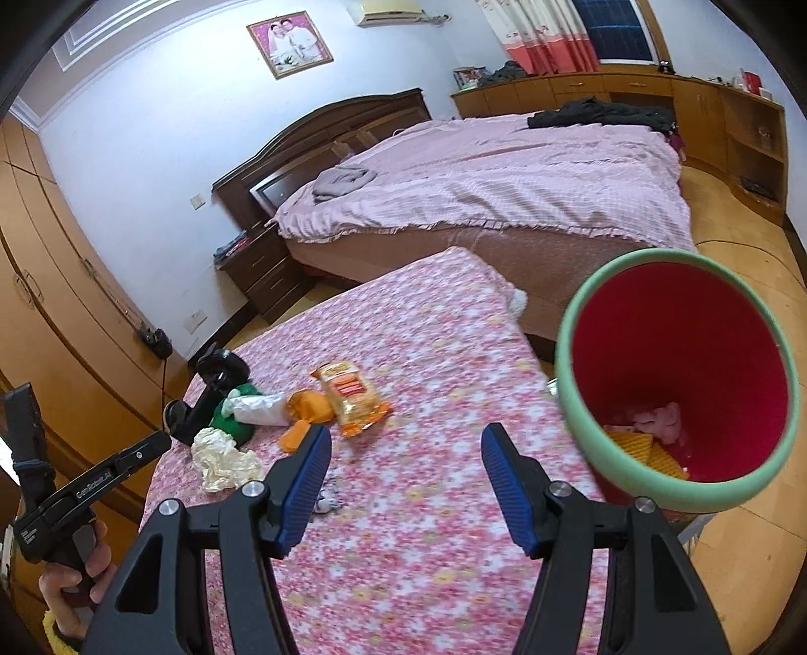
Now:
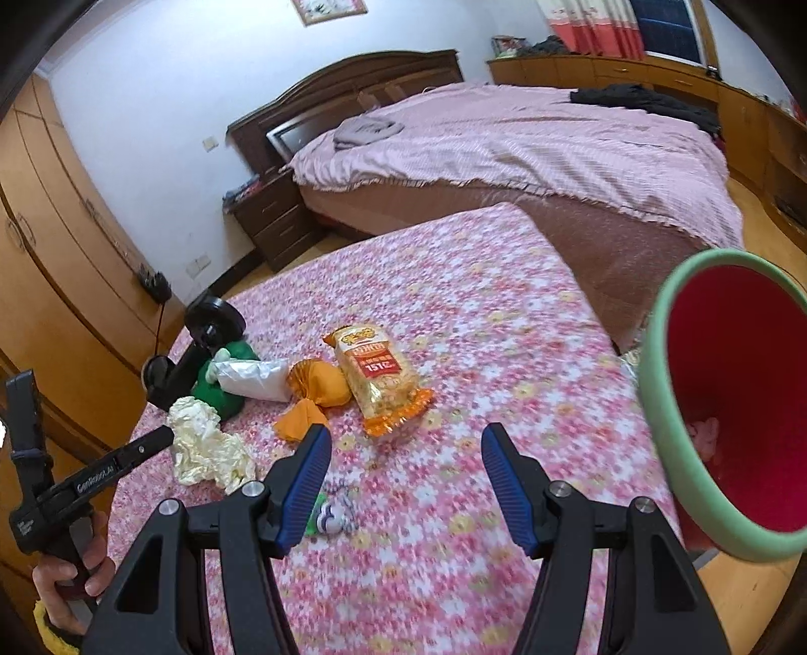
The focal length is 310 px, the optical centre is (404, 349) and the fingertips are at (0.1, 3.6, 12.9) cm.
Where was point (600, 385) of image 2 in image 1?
[515, 383]
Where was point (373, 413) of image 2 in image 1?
[347, 421]
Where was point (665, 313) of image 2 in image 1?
[574, 317]
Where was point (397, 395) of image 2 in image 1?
[364, 408]
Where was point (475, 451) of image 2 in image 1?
[422, 442]
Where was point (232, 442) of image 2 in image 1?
[247, 456]
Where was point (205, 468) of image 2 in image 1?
[226, 478]
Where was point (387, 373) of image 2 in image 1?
[356, 393]
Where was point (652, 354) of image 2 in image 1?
[559, 356]
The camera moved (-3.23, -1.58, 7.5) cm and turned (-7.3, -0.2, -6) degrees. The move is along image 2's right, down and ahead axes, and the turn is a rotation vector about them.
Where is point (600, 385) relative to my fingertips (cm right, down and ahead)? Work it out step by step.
Same point in image 1: (515, 383)
Lens distortion: too large to triangulate
Depth by eye ≈ 16.0 cm
Right of the camera ≈ 11.9 cm
Down from the camera ≈ 2.2 cm
From the fingertips = (right, down, depth) - fingertips = (11.9, 2.2, 16.0) - (0.1, 3.6, 12.9) = (11.8, -1.4, 3.1) cm
If I closed now, would that point be between the fingertips? no
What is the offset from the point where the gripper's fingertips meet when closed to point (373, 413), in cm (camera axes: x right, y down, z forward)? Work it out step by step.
Same point in image 1: (347, 421)
Lens distortion: small
With the camera's turn undone = (347, 421) rotated by (7.3, 0.2, 6) degrees = (344, 374)
Shift in y = 374 - 413 = -39 px
Pixels from centre = 374 - 349 = 25 px
Depth = (focal length · move down - pixels from centre · move ahead) / shift = (310 · (-1.58) - 25 · 7.5) / (-39) = (-489.8 - 187.5) / (-39) = -677.3 / (-39) = 17.4 cm
Right of the camera = (x - centre x) · depth / focal length = (373 - 404) · 17.4 / 310 = -1.7 cm
Down from the camera = (y - centre y) · depth / focal length = (413 - 349) · 17.4 / 310 = 3.6 cm
From the fingertips = (right, down, depth) - fingertips = (-1.7, 3.6, 17.4) - (0.1, 3.6, 12.9) = (-1.8, 0.0, 4.5) cm
If I closed now, would that point be between the fingertips? no
